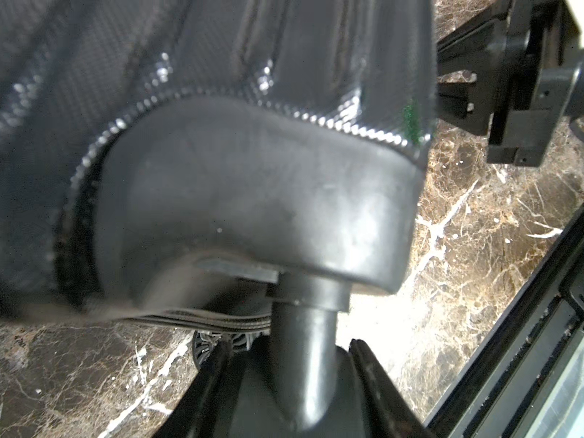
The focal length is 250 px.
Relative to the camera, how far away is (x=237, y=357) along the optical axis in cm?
7.0

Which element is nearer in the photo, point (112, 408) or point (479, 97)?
point (479, 97)

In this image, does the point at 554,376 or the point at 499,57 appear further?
the point at 554,376

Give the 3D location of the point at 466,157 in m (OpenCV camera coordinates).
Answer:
(0.240, -0.080, 0.344)

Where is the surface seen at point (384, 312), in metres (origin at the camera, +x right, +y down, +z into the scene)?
(0.100, 0.095, 0.272)

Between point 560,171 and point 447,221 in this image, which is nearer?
point 447,221

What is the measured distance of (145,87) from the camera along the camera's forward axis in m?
0.045

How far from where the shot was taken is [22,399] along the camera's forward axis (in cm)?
19.8

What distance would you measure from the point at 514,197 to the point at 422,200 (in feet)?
0.464

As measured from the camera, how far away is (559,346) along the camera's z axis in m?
0.303

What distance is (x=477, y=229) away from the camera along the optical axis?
0.319 metres

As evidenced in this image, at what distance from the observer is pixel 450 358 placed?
0.274 m

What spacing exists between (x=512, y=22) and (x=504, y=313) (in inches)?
11.66

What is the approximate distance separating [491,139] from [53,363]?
370 millimetres

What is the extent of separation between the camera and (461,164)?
34.0cm

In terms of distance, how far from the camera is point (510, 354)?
11.41 inches

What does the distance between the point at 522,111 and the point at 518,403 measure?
312 millimetres

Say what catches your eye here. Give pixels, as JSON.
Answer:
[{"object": "black caster", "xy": [300, 329]}]
